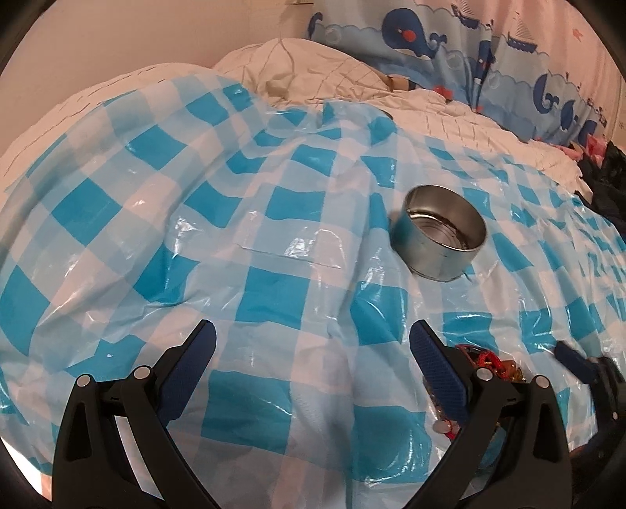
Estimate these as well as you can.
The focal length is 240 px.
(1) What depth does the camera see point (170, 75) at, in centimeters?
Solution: I'd say 24.9 centimeters.
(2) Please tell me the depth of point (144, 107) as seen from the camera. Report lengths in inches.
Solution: 7.6 inches or so.
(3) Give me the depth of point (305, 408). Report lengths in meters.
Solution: The camera is 0.129 meters from point (305, 408).
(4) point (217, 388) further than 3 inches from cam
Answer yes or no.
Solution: Yes
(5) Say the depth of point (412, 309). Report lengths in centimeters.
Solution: Depth: 18.8 centimeters.
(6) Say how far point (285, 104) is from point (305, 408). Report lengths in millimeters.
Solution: Close to 720 millimeters.
